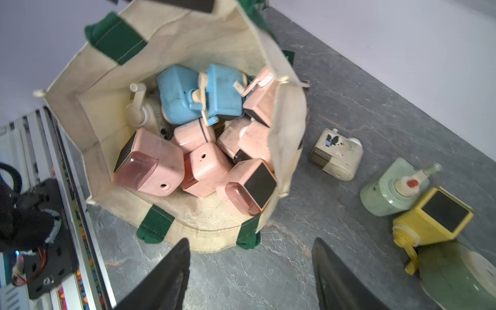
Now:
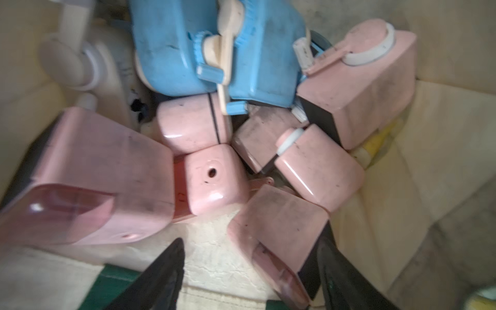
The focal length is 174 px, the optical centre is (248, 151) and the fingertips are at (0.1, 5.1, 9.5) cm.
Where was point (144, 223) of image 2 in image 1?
[170, 174]
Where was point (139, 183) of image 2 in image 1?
[167, 157]
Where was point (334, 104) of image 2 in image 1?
[253, 105]
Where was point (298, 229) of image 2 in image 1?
[247, 169]
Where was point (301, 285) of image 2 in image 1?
[250, 196]
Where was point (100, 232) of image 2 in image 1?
[151, 178]
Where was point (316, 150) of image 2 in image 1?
[255, 132]
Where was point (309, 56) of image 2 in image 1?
[241, 87]
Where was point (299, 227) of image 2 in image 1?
[247, 169]
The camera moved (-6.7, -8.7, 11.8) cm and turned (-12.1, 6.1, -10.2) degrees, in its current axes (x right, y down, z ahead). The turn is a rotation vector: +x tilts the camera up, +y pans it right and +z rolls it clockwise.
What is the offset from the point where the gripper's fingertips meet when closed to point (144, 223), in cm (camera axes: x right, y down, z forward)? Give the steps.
Match in image 1: (170, 174)
Lens distortion: small
With the camera's turn undone = (170, 174) rotated by (12.1, -6.1, 10.2) degrees = (147, 121)
Disparity in y = 121 − 223 = -102 px
Pixels from centre = 121 − 151 = -30 px
Depth = (focal length × move down − pixels from centre × move ahead) ÷ disparity = (174 × (-8.7) − (-30) × 11.8) ÷ (-102) = (-1513.8 − (-354)) ÷ (-102) = -1159.8 ÷ (-102) = 11.4 cm
Right of the camera ≈ -6.9 cm
Down from the camera ≈ 4.4 cm
Offset = (right, down, depth) − fingertips = (-6.9, 4.4, 11.4) − (0.1, 5.1, 9.5) = (-7.0, -0.7, 1.9) cm
Between the fingers? no
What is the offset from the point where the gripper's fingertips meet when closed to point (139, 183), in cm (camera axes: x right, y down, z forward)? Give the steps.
Match in image 1: (167, 157)
Lens distortion: small
With the camera's turn undone = (167, 157) rotated by (12.1, -6.1, 10.2) degrees = (144, 102)
Disparity in y = 102 − 183 = -81 px
Pixels from centre = 102 − 151 = -49 px
Depth = (focal length × move down − pixels from centre × move ahead) ÷ disparity = (174 × (-8.7) − (-49) × 11.8) ÷ (-81) = (-1513.8 − (-578.2)) ÷ (-81) = -935.6 ÷ (-81) = 11.6 cm
Right of the camera = (x − centre x) × depth ÷ focal length = (139 − 248) × 11.6 ÷ 174 = -7.3 cm
Down from the camera = (y − centre y) × depth ÷ focal length = (183 − 151) × 11.6 ÷ 174 = 2.1 cm
Offset = (right, down, depth) − fingertips = (-7.3, 2.1, 11.6) − (0.1, 5.1, 9.5) = (-7.4, -3.0, 2.1) cm
Between the fingers? no
